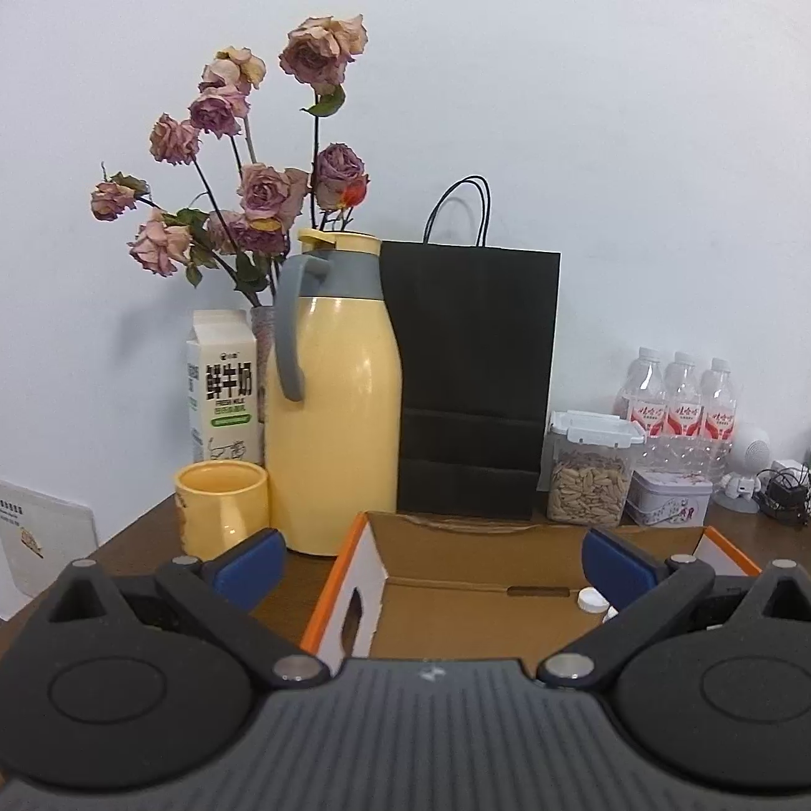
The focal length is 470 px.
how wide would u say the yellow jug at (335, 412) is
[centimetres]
It's about 13.1 centimetres across.
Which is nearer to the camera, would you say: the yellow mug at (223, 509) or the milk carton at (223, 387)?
The yellow mug is nearer the lens.
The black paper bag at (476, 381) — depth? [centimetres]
I'd estimate 54.6 centimetres.
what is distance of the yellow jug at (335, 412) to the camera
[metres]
It's roughly 0.414 metres from the lens.
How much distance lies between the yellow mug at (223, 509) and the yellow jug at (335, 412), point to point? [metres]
~0.133 metres
